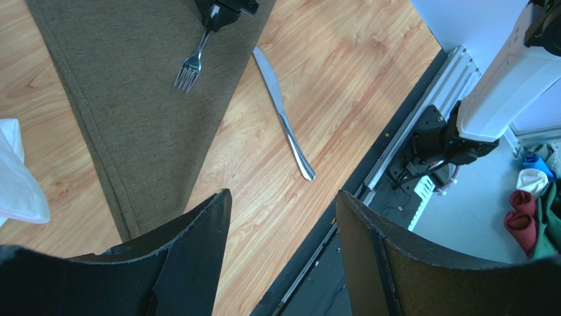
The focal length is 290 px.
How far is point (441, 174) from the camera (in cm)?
57.3
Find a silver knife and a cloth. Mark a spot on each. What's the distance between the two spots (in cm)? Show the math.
Silver knife: pixel (268, 73), depth ≈ 43.5 cm
Cloth: pixel (121, 42), depth ≈ 34.9 cm
Offset across the image ≈ 17.7 cm
Depth offset = 43.5 − 34.9 = 8.6 cm
Distance = √(offset across the image² + depth offset²) = √(17.7² + 8.6²) = 19.7 cm
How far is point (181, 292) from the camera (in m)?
0.078
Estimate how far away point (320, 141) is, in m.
0.465
